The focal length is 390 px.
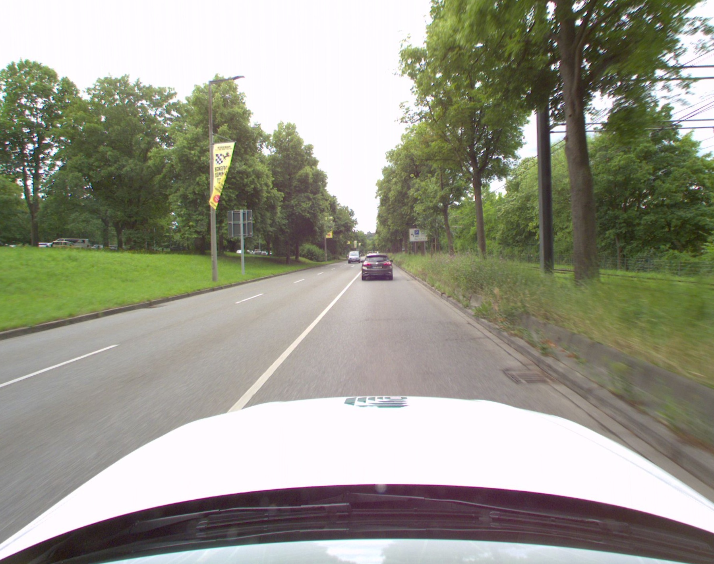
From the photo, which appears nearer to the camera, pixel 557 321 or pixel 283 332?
pixel 557 321

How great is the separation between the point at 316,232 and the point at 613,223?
30823mm

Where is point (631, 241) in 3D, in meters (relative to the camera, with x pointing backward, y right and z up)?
(-28.49, 20.98, 3.05)

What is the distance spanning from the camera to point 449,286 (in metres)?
12.6

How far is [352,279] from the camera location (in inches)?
887

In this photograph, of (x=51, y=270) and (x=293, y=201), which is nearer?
(x=51, y=270)

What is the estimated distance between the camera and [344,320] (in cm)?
887

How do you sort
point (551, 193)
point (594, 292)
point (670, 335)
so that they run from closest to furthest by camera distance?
point (670, 335) < point (594, 292) < point (551, 193)

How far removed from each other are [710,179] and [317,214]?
3452 centimetres

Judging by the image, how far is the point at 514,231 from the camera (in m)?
53.7

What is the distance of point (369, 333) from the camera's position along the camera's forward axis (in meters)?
7.35

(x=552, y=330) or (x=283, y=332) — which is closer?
(x=552, y=330)

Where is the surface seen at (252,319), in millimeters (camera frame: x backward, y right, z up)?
(-9404, -2482, -861)

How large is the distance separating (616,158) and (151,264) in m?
31.4

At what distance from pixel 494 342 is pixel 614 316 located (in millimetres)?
2117

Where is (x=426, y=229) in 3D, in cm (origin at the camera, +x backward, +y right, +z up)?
(-3692, 677, 509)

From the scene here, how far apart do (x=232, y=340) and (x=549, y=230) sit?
11.1 m

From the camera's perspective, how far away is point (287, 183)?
44360mm

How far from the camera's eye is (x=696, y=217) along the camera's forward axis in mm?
25819

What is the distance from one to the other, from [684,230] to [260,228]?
115 feet

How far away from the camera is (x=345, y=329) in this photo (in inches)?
307

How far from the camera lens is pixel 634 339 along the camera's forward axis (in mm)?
4161

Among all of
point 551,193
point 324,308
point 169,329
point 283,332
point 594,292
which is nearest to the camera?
point 594,292
